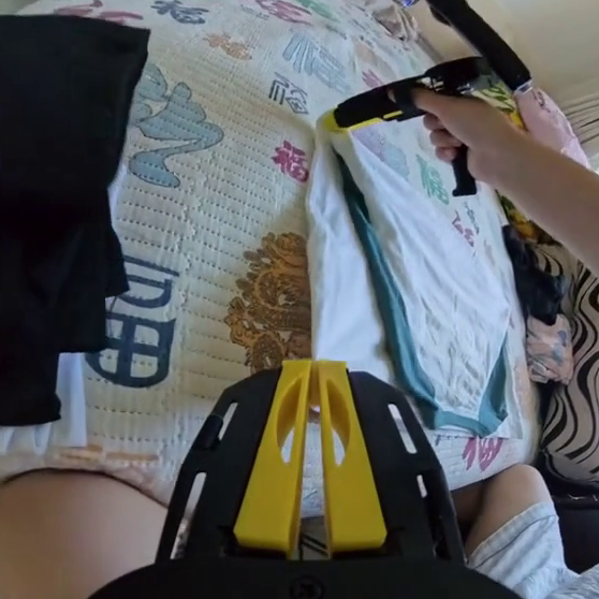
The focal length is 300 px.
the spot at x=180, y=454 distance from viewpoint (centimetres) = 14.9
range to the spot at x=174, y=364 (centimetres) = 16.5
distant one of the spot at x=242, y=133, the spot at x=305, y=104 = spot at x=305, y=104
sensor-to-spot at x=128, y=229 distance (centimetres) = 18.5
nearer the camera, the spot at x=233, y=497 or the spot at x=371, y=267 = spot at x=233, y=497
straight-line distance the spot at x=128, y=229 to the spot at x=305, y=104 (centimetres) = 28.7
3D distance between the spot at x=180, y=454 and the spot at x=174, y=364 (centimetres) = 5.2
